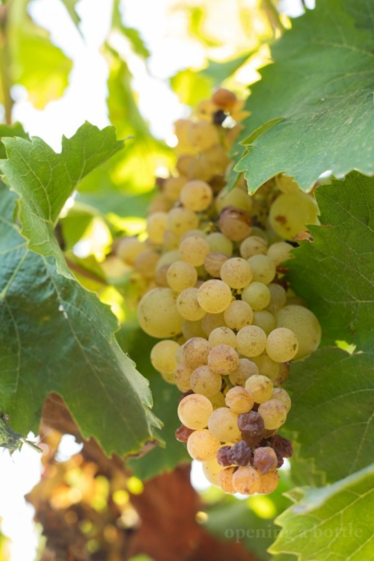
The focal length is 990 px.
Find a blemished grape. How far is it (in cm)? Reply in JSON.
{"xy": [301, 327], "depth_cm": 36.1}
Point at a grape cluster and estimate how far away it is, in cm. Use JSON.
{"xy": [224, 304], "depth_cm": 35.2}
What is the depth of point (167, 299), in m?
0.378
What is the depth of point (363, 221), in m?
0.353
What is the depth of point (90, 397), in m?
0.396
